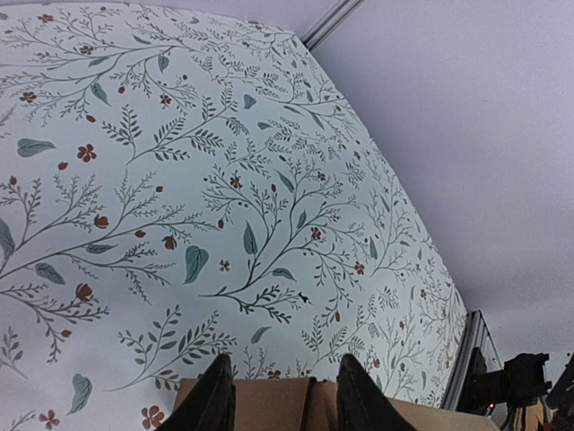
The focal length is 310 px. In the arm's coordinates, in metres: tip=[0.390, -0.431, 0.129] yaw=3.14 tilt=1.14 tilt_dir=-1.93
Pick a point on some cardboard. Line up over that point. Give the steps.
Cardboard: at (282, 404)
Spot straight below the gripper: (167, 372)
Error right in the image ~ 0.010 m
Error up in the image ~ -0.013 m
Image right, in the arm's axes = (cos(yaw), sin(yaw)) = (cos(3.14), sin(3.14)) = (-1.000, 0.002)
Image up, in the arm's axes = (-sin(yaw), cos(yaw)) = (-0.002, -1.000)
Move = error right * image right + error up * image up = 0.010 * (-1.000, 0.002) + (-0.013) * (-0.002, -1.000) = (-0.010, 0.013) m
Goal = tip + move = (0.390, -0.431) + (-0.010, 0.013) = (0.380, -0.418) m
Distance to move = sqrt((-0.010)**2 + 0.013**2) = 0.016 m
Already lined up (within 0.02 m)? 0.016 < 0.02, so yes
